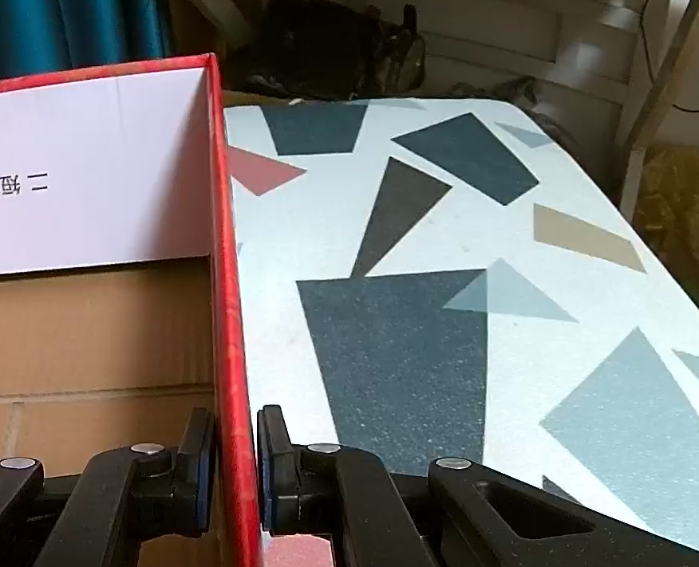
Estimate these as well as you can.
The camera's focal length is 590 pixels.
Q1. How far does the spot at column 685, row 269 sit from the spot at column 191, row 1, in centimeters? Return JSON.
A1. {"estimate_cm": 91.8}

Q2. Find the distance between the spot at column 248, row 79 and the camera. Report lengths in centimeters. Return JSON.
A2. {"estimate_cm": 91.8}

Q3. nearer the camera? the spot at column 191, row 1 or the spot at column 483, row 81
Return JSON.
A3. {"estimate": "spot at column 191, row 1"}

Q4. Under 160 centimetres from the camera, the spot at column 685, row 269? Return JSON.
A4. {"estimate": true}

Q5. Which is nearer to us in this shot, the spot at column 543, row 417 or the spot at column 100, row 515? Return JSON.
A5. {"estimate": "spot at column 100, row 515"}

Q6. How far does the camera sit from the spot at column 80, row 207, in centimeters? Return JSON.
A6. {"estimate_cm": 30.7}

